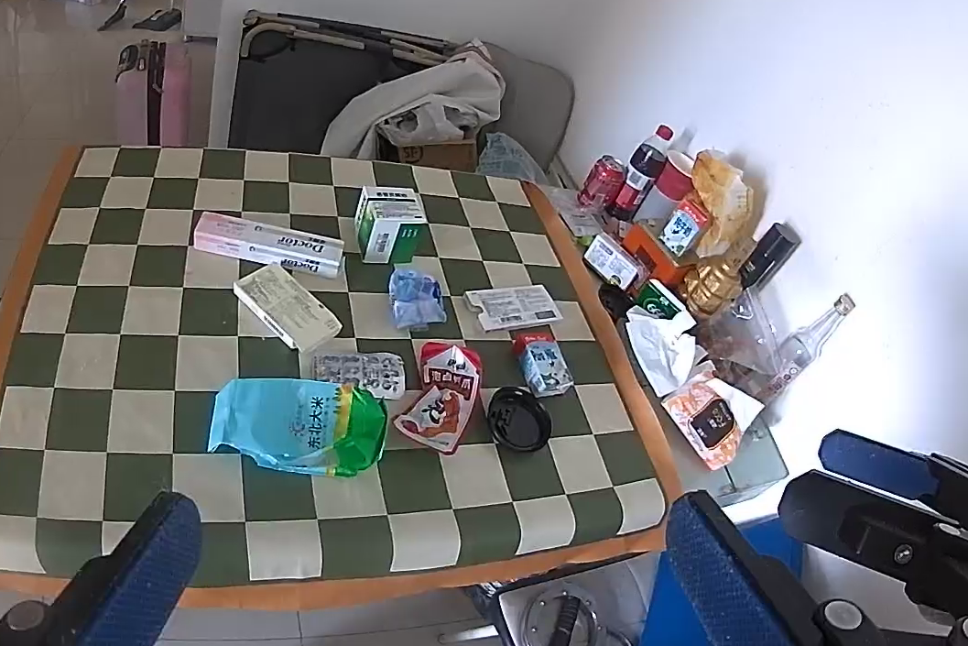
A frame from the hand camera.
[INFO] the plastic bag @ column 298, row 426 len: 19 cm.
[INFO] Euclidean the plastic bag @ column 298, row 426–the long white toothpaste box @ column 222, row 235: 32 cm.
